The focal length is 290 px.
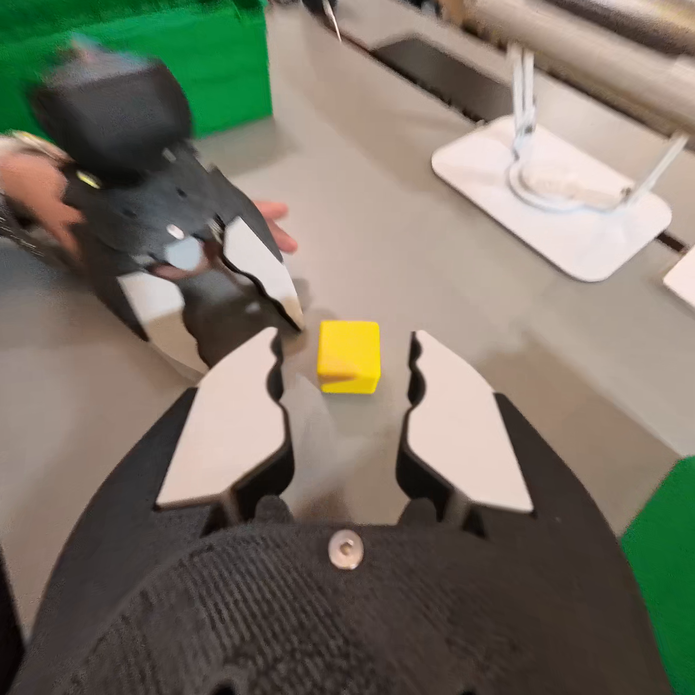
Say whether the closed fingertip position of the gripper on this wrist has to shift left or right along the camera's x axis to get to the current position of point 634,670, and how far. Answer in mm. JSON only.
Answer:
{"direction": "right", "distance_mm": 41}

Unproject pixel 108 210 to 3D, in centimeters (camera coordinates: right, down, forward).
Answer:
(-12.9, -7.4, 15.7)

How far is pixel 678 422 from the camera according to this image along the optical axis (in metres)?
0.222

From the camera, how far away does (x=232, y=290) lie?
0.862 ft

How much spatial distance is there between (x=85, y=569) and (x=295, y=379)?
179 millimetres

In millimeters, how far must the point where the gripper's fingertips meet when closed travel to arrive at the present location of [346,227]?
192

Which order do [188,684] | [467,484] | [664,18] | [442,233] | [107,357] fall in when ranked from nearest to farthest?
[188,684]
[467,484]
[664,18]
[107,357]
[442,233]

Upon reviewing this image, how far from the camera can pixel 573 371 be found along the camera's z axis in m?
0.238

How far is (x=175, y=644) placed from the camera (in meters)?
0.040

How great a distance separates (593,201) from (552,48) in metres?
0.174

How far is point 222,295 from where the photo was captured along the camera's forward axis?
26.0cm

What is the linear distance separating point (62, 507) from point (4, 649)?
105 millimetres

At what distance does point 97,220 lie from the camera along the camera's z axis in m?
0.155

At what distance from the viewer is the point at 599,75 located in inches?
7.17

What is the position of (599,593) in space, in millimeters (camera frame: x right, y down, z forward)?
(43, 41, 49)

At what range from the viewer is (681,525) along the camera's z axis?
161 mm

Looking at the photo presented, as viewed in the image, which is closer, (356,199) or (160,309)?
(160,309)

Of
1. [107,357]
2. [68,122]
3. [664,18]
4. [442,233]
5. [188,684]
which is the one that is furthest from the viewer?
[442,233]

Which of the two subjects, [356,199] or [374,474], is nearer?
[374,474]

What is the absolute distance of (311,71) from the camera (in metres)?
0.425

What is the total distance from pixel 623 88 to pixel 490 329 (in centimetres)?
16.7

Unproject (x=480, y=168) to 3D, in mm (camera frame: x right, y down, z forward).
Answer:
(153, -206, 336)

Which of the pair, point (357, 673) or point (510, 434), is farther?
point (510, 434)

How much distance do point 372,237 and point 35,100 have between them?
0.241 metres

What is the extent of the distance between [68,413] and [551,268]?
1.399 ft

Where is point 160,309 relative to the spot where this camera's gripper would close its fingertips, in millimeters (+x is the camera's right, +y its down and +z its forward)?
(-116, -16, 36)

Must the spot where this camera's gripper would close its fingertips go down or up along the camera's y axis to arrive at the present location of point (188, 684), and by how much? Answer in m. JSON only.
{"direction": "down", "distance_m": 0.050}
